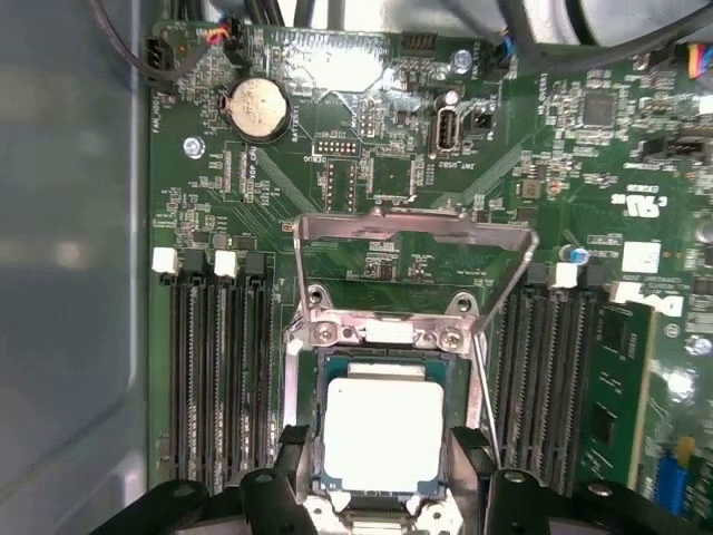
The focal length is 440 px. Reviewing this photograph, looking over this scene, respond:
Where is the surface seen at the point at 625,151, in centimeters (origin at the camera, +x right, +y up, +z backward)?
(10.1, 4.6, -16.3)

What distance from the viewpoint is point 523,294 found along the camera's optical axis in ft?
0.540

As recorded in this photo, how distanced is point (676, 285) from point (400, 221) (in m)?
0.110

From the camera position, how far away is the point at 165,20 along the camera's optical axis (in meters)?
0.157

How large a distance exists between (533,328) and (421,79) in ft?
0.332

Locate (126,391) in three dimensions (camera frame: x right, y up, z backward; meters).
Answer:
(-0.084, -0.043, -0.159)

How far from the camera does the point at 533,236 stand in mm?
164

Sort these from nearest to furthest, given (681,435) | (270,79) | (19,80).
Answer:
1. (19,80)
2. (270,79)
3. (681,435)

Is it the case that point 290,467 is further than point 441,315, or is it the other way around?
point 441,315

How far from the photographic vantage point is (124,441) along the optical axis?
0.159 meters

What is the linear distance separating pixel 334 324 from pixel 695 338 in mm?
141

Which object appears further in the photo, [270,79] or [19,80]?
[270,79]

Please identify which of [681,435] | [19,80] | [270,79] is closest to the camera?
[19,80]

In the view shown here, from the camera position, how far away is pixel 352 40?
6.21 inches

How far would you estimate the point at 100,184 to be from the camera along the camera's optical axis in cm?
13.6

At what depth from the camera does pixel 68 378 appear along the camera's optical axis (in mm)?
125

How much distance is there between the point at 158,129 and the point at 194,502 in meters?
0.126

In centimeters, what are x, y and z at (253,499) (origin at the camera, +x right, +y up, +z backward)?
(-2.3, -5.0, -9.7)

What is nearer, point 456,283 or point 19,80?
point 19,80

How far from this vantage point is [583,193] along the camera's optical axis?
6.48 inches

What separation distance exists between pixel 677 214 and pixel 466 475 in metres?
0.129

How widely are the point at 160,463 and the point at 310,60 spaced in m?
0.164

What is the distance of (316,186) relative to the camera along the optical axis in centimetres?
16.3
